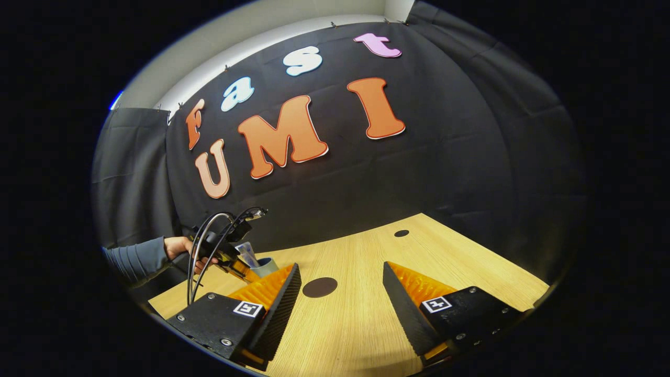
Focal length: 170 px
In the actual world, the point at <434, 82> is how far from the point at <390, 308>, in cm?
approximately 84.6 centimetres
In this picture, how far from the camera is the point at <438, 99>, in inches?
approximately 18.5 inches
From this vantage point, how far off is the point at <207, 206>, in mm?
approximately 747 millimetres
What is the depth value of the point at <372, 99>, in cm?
approximately 53.3 centimetres
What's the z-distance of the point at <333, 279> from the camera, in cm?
approximately 37.0 centimetres
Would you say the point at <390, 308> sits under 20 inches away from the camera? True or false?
true
